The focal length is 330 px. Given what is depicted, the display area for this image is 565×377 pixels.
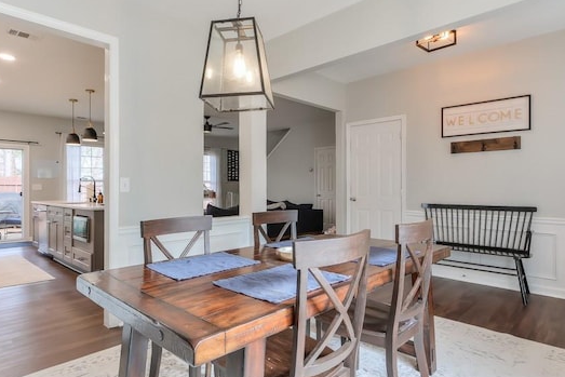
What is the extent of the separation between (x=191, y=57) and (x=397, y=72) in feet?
9.41

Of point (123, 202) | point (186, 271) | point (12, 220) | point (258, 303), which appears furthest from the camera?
point (12, 220)

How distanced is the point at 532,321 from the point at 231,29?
3300 millimetres

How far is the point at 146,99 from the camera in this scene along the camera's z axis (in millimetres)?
2898

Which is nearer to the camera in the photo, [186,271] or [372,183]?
[186,271]

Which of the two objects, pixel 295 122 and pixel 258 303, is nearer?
pixel 258 303

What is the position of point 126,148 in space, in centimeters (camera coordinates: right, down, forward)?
(-131, -34, 279)

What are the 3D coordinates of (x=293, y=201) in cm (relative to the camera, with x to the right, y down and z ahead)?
(28, 33, 861)

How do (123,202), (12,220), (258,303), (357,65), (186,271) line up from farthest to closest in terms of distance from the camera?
(12,220) → (357,65) → (123,202) → (186,271) → (258,303)

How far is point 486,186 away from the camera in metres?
3.96

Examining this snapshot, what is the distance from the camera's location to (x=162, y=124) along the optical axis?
9.87ft

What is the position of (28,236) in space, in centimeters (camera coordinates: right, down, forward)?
(-528, 99, 691)

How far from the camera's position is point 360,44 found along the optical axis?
9.35 feet

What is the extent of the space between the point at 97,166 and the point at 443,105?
24.3 ft

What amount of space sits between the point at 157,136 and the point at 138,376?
2044mm

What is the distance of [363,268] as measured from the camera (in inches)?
52.3

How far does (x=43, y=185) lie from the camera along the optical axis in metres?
7.15

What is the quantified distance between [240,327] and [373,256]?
1.13 metres

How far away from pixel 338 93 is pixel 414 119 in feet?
4.00

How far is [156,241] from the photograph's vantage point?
1.95m

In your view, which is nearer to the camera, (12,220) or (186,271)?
(186,271)

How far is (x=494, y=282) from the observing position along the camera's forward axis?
12.6ft

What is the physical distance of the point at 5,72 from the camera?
453 cm
